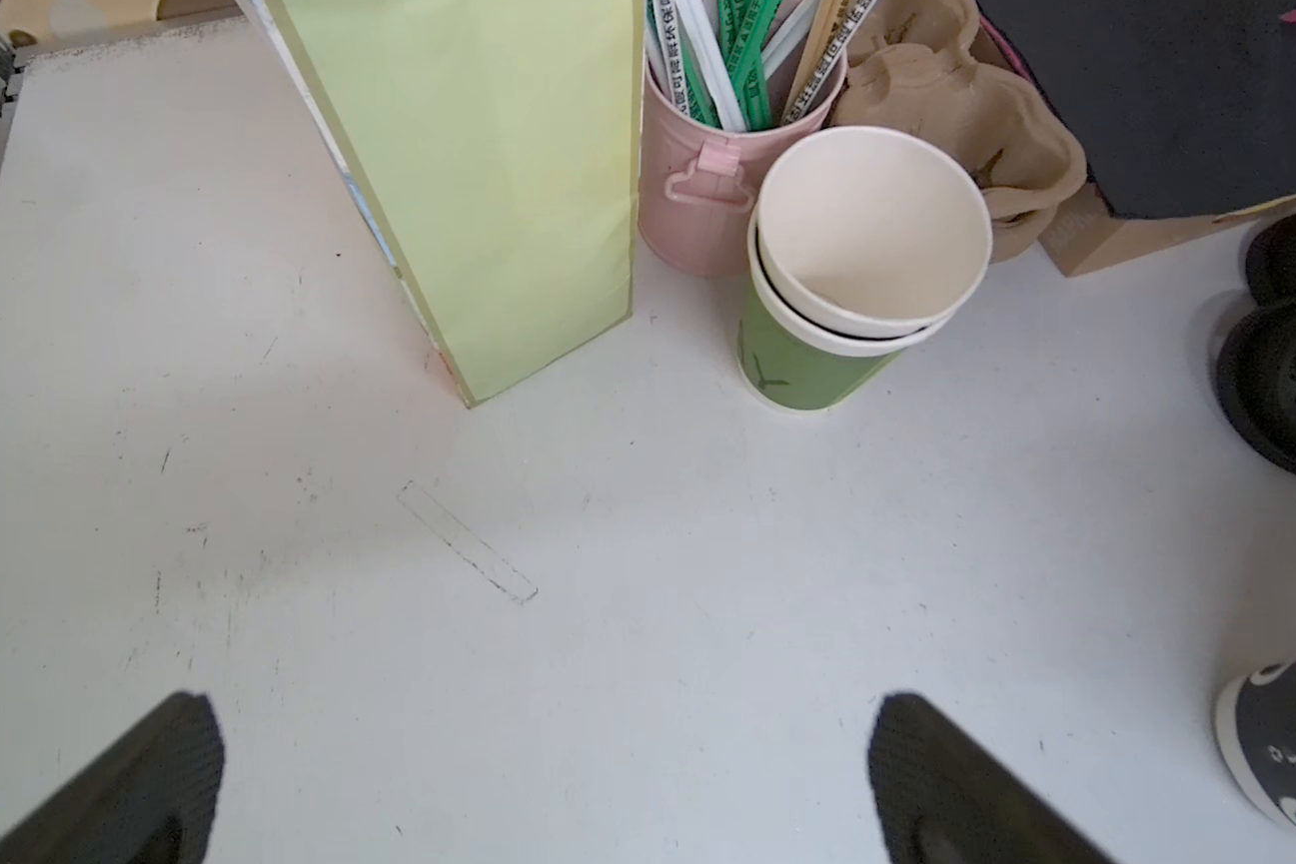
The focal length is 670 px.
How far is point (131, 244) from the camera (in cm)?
45.1
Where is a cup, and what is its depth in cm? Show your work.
Location: (872, 214)
Edges: (873, 127), (873, 339)
Apparent size = 339 − 127 = 212 px
Actual size ≈ 8.7 cm
Depth = focal length × actual size ÷ apparent size = 670 × 8.7 ÷ 212 = 27.5 cm
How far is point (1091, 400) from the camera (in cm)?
35.5
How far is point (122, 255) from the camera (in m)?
0.45
